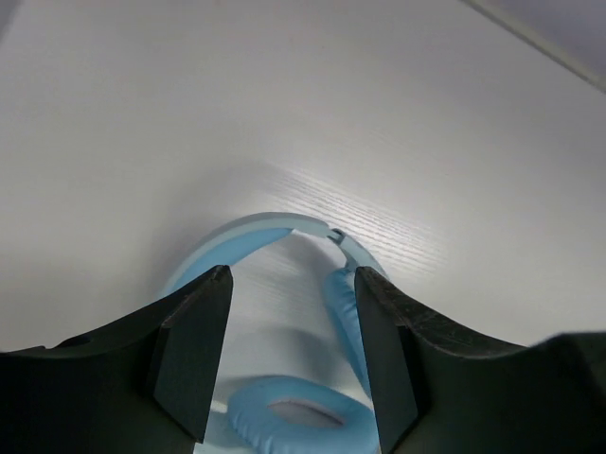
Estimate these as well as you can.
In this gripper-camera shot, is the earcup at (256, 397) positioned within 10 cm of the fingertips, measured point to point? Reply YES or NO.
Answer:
NO.
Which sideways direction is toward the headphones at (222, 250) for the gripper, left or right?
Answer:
left
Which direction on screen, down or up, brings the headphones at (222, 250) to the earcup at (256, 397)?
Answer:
down
